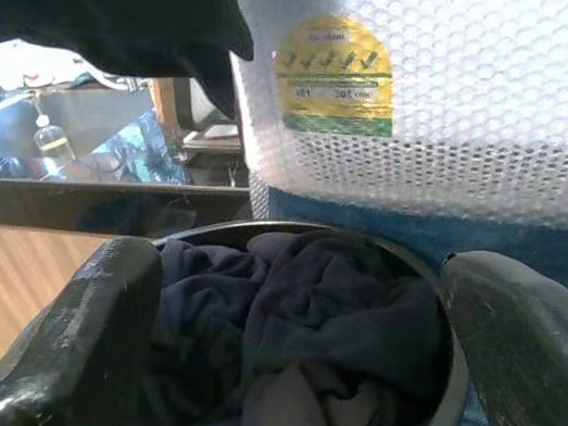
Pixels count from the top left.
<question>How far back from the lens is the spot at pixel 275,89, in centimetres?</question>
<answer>33.0 cm</answer>
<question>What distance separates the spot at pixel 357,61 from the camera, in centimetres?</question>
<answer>29.1 cm</answer>
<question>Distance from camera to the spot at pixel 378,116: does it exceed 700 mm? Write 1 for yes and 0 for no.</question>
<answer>0</answer>
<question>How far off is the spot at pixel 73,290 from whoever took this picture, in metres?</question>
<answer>0.069 m</answer>
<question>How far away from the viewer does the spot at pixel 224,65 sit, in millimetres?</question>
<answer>222 mm</answer>
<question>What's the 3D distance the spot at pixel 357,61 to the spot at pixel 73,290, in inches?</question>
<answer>10.3 in</answer>
